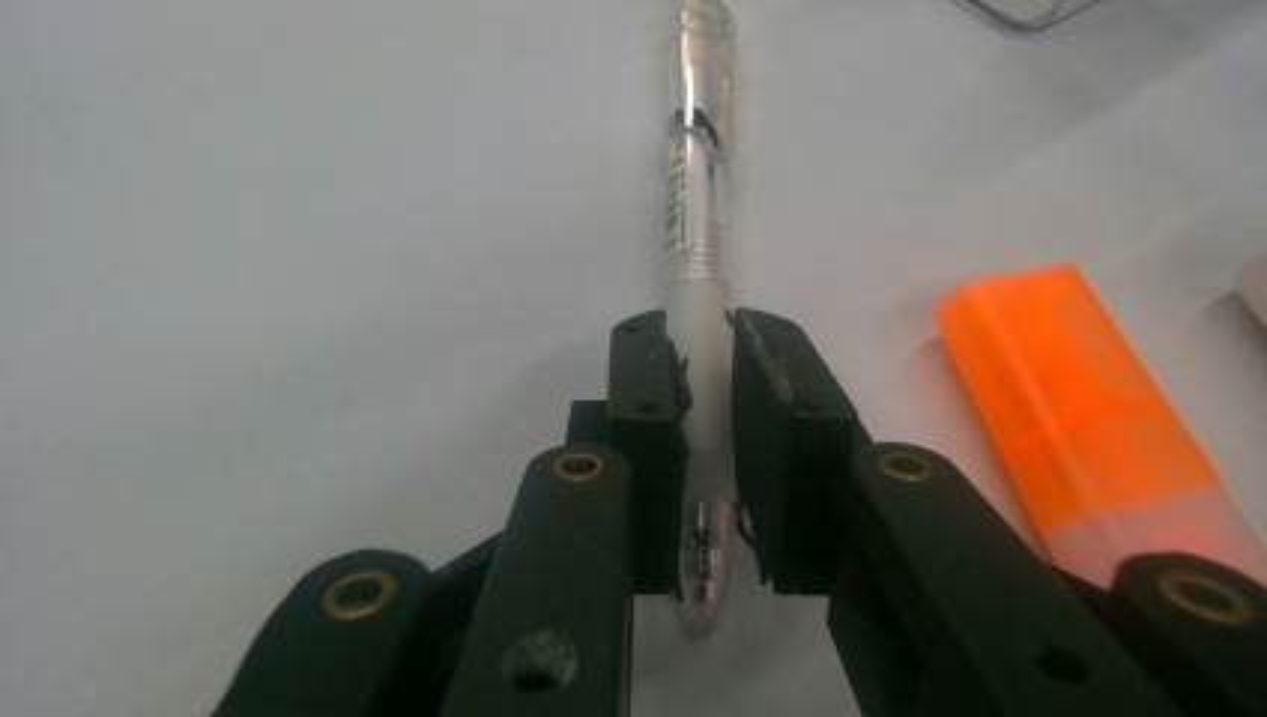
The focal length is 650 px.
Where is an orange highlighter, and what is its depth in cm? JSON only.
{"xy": [1110, 470], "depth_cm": 9.0}
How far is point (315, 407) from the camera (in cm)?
11.2
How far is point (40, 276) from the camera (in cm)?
12.6
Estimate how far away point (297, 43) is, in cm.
16.3
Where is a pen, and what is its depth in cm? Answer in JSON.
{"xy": [700, 132], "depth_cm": 14.0}
